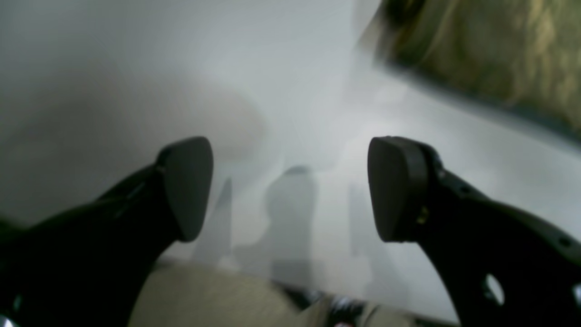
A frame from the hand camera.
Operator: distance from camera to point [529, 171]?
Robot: approx. 18.0 centimeters
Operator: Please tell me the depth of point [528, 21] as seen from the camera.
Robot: approx. 18.6 centimeters
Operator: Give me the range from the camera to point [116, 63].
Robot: approx. 14.8 centimeters
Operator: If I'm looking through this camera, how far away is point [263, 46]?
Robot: approx. 16.0 centimeters
